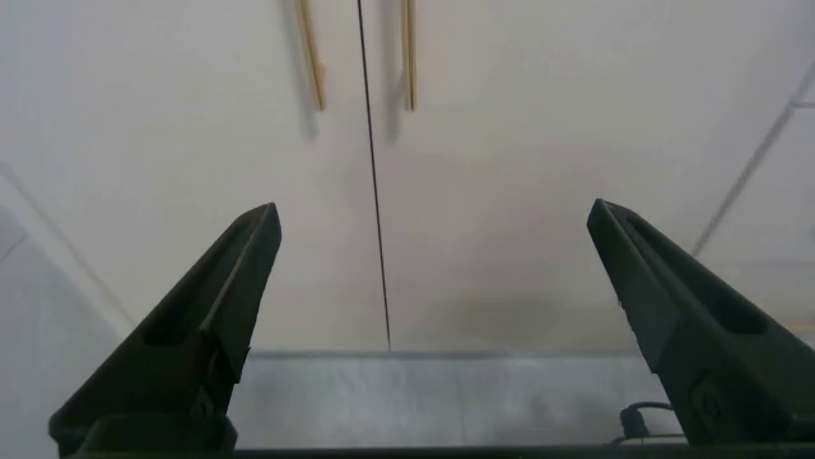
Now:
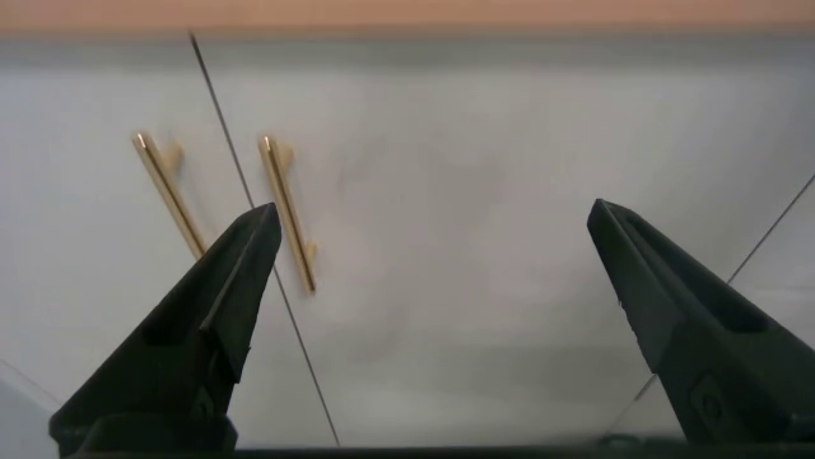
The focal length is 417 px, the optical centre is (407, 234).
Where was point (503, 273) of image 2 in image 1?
[586, 95]
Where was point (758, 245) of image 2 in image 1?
out of view
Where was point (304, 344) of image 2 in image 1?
[379, 205]
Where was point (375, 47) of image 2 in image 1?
out of view
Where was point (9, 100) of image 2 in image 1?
out of view
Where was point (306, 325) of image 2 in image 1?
[386, 177]
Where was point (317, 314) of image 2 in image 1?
[401, 159]
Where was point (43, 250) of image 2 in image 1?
[147, 78]
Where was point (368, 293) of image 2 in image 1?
[455, 128]
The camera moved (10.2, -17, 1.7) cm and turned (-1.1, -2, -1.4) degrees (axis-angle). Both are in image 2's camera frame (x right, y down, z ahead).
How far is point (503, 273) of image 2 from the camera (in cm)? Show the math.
Same point in image 1: (586, 95)
Lens distortion: small
Without the rotation = (586, 95) rotated by (1.1, 2, 1.4) degrees = (608, 88)
Disparity in y = 88 − 273 = -185 px
Pixels from centre = 88 − 234 = -146 px
Depth = (focal length × move down − pixels from centre × move ahead) ÷ disparity = (417 × (-17) − (-146) × 1.7) ÷ (-185) = (-7089 − (-248.2)) ÷ (-185) = -6840.8 ÷ (-185) = 37.0 cm
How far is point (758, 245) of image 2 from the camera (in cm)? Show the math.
Same point in image 1: out of view, so can't triangulate
Depth ≈ 33.4 cm
